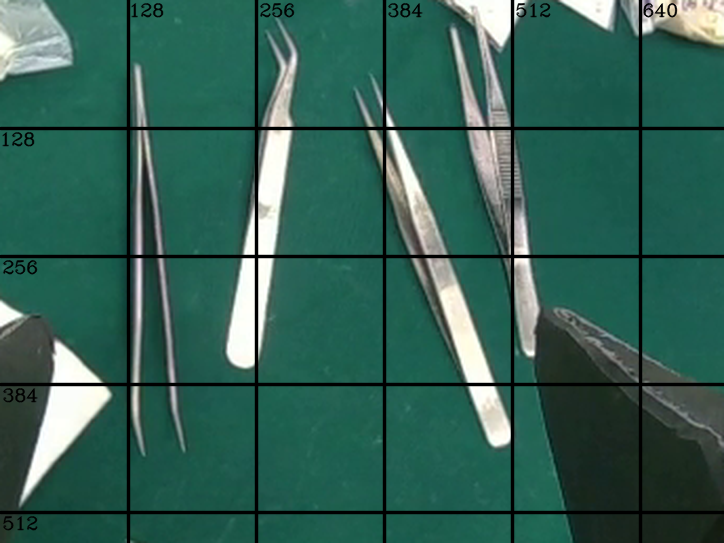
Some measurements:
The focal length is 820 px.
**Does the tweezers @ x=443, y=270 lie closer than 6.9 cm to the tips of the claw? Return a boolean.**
false

